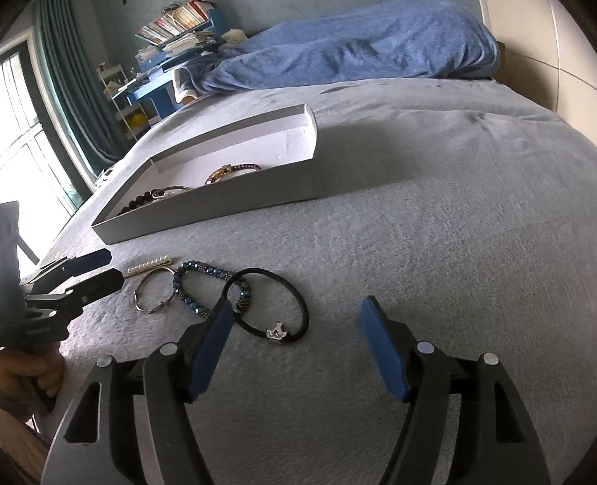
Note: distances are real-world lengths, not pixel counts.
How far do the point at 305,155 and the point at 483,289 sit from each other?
220 millimetres

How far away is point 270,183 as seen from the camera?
0.620ft

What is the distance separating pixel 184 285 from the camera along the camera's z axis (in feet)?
0.538

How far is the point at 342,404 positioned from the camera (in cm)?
8.9

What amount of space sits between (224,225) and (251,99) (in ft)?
2.130

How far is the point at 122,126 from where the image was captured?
1.521 metres

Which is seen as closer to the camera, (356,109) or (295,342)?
(295,342)

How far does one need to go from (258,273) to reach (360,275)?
0.067m

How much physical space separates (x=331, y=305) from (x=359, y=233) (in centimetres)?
5.8

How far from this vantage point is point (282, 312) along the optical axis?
133 mm

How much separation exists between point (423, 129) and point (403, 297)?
0.852 feet

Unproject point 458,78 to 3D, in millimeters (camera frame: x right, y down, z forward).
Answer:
(565, -579, 547)

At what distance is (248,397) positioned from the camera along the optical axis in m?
0.100

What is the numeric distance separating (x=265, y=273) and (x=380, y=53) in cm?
91.6

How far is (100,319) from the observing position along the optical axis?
0.516ft

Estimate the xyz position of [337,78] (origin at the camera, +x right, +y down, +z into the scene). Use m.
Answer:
(0.147, -0.603, 0.723)

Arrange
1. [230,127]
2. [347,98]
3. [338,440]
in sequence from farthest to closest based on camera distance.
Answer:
[347,98] > [230,127] > [338,440]

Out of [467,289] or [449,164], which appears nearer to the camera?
[467,289]

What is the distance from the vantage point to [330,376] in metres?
0.101

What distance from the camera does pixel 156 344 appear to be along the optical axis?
0.130 metres

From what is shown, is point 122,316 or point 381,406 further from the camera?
point 122,316

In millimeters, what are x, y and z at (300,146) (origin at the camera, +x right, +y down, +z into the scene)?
(2, -118, 278)

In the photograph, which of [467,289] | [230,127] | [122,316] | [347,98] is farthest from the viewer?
[347,98]
